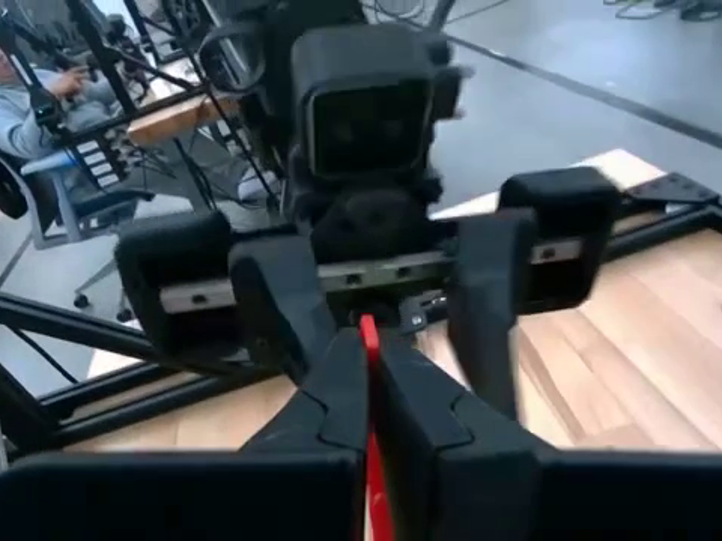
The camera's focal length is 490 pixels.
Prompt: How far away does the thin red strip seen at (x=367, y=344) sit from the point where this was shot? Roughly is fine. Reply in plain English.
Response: Measured from the camera, the thin red strip seen at (x=367, y=344) is 10 cm away.

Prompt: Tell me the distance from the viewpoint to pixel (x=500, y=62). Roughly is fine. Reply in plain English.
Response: From where the picture was taken, pixel (x=500, y=62) is about 344 cm away.

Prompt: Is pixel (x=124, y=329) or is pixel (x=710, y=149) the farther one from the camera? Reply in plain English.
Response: Measured from the camera, the farther of pixel (x=124, y=329) and pixel (x=710, y=149) is pixel (x=710, y=149).

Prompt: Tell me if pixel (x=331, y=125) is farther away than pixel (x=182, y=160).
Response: no

